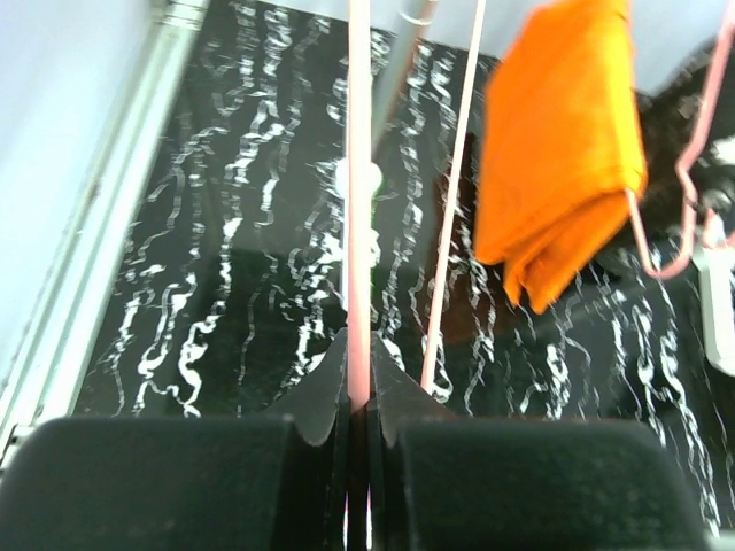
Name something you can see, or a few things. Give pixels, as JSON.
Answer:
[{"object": "empty pink hanger", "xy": [358, 207]}]

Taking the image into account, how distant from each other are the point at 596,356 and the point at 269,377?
1.364ft

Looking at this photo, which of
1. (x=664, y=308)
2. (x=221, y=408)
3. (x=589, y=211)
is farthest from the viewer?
(x=664, y=308)

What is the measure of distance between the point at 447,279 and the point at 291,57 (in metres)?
0.41

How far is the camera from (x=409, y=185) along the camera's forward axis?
0.62 metres

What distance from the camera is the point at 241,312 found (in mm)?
511

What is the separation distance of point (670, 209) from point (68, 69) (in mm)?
656

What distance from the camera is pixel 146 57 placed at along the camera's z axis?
24.88 inches

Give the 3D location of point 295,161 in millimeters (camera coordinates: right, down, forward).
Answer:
(-99, -159, 601)

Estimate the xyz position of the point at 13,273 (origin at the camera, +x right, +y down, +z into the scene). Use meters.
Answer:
(-0.368, -0.006, 0.457)

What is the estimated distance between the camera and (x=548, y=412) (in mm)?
539

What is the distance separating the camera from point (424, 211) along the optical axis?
24.04 inches

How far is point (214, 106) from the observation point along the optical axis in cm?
60.8

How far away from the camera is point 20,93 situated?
42.6cm

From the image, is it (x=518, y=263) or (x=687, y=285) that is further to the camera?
(x=687, y=285)

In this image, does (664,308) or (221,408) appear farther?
(664,308)

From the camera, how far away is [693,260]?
0.68 metres

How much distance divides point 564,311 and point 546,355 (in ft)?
0.23
